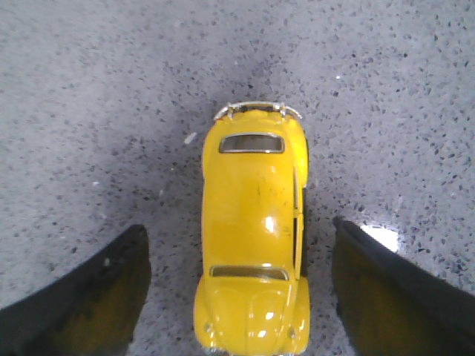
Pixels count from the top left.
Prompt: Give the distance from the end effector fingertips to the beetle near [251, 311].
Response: About 19 millimeters.

